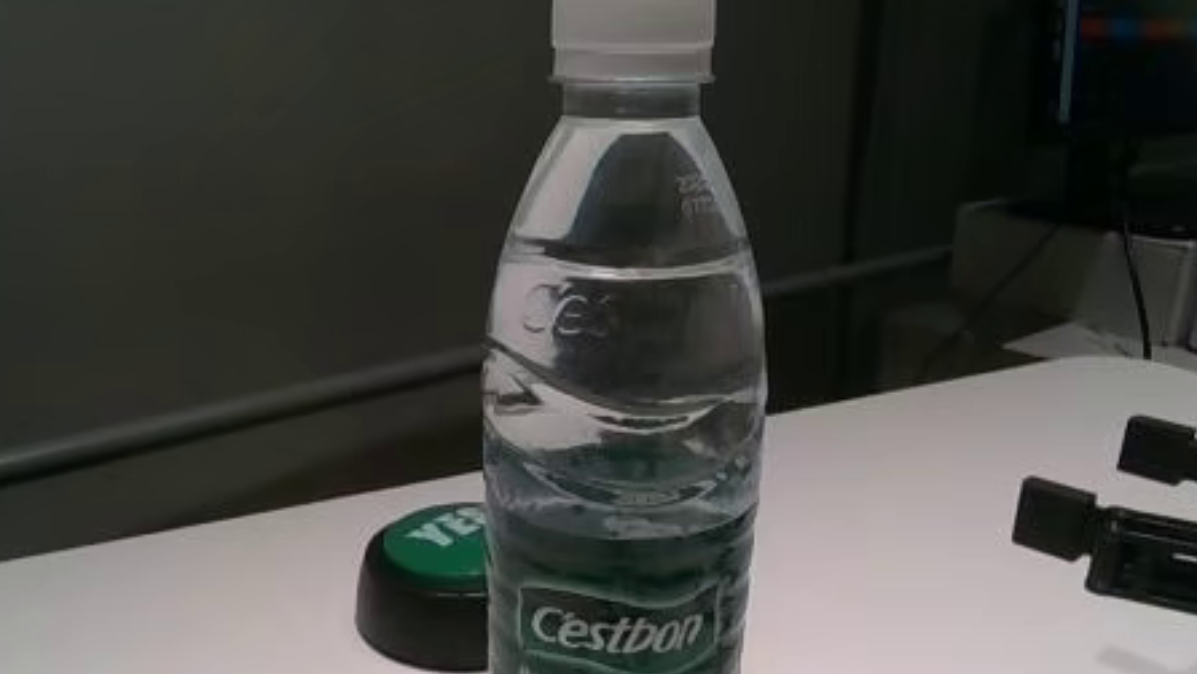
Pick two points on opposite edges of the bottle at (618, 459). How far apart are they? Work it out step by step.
Physical span ≈ 6.0 cm
Edge pixels: (484, 459), (758, 459)
Span in the image = 758 - 484 = 274 px
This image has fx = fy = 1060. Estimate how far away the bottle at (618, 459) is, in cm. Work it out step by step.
Depth = focal length × physical span / span in the image = 1060 × 6.0 / 274 = 23.2 cm
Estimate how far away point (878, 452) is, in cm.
59.1
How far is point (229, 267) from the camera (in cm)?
90.8
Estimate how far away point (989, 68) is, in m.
1.352
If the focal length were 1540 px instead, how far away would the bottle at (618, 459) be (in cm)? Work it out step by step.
Depth = focal length × physical span / span in the image = 1540 × 6.0 / 274 = 33.7 cm
